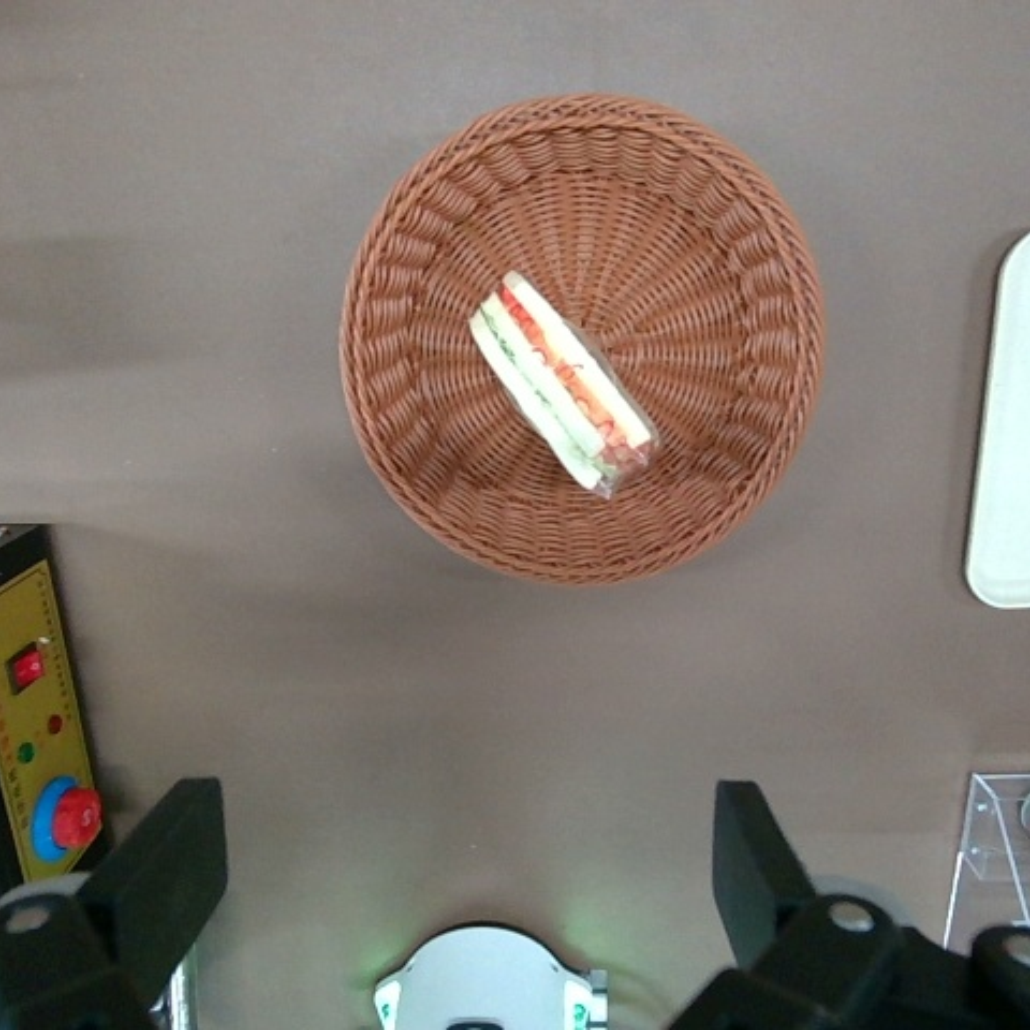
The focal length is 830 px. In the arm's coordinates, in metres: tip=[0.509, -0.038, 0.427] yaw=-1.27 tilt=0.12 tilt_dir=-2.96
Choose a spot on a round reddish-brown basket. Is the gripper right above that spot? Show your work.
Round reddish-brown basket: at (408, 462)
Going straight down, the gripper lands at: (524, 430)
Gap right in the image ≈ -0.074 m
Gap up in the image ≈ -0.016 m
Image right, in the arm's axes = (cos(yaw), sin(yaw)) = (cos(-1.27), sin(-1.27)) = (0.296, -0.955)
Image up, in the arm's axes = (-sin(yaw), cos(yaw)) = (0.955, 0.296)
Move = gap right × image right + gap up × image up = -0.074 × (0.296, -0.955) + (-0.016) × (0.955, 0.296) = (-0.037, 0.066) m
Goal = tip + move = (0.509, -0.038) + (-0.037, 0.066) = (0.472, 0.028) m
Distance to move = √((-0.037)² + 0.066²) = 0.076 m
Lined up (within 0.02 m)? 0.076 ≥ 0.02, so no
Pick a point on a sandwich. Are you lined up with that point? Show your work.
Sandwich: at (561, 387)
Going straight down, the gripper lands at: (524, 430)
Gap right in the image ≈ 0.023 m
Gap up in the image ≈ 0.038 m
Image right, in the arm's axes = (cos(yaw), sin(yaw)) = (cos(-1.27), sin(-1.27)) = (0.296, -0.955)
Image up, in the arm's axes = (-sin(yaw), cos(yaw)) = (0.955, 0.296)
Move = gap right × image right + gap up × image up = 0.023 × (0.296, -0.955) + 0.038 × (0.955, 0.296) = (0.043, -0.011) m
Goal = tip + move = (0.509, -0.038) + (0.043, -0.011) = (0.552, -0.049) m
Distance to move = √(0.043² + (-0.011)²) = 0.044 m
Lined up (within 0.02 m)? 0.044 ≥ 0.02, so no
